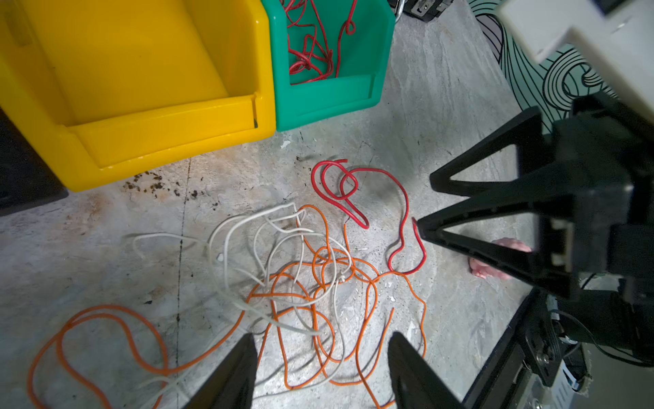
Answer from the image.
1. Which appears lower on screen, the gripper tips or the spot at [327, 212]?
In the image, the gripper tips appear lower than the spot at [327, 212].
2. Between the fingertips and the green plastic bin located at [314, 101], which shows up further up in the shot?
The green plastic bin located at [314, 101] is further up in the shot.
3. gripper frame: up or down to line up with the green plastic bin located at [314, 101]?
To aim directly at the green plastic bin located at [314, 101], the end effector must shift, in its own frame, up.
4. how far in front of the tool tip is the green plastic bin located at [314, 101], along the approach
5.5 inches.
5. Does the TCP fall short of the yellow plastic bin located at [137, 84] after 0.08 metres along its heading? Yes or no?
Yes
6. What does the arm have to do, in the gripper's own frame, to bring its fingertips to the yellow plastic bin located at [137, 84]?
In the end effector's own frame, reaching the yellow plastic bin located at [137, 84] takes a move of 5.1 inches to the left, 3.5 inches up and 4.8 inches forward.
